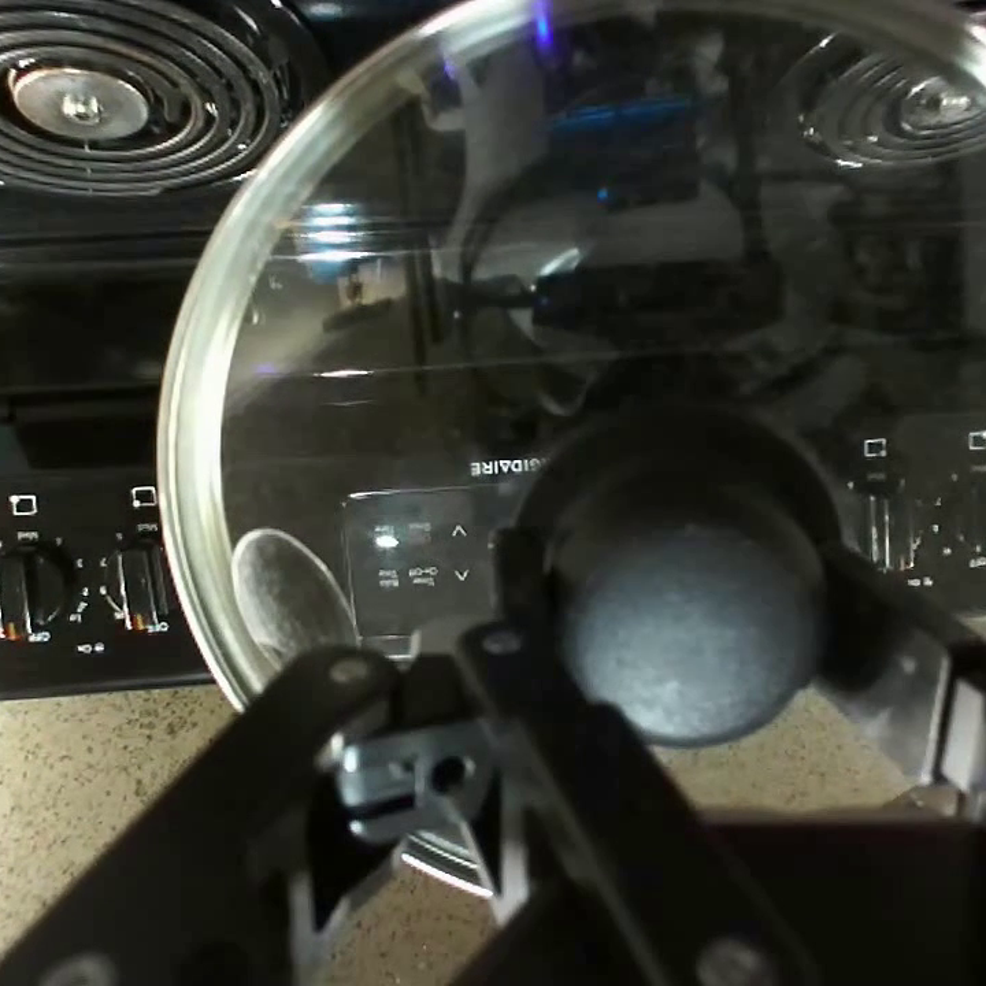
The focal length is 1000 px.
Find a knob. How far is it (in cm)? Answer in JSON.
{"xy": [22, 579], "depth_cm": 62.2}
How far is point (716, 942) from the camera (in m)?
0.071
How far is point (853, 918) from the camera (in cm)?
8.4
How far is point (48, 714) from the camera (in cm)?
74.0
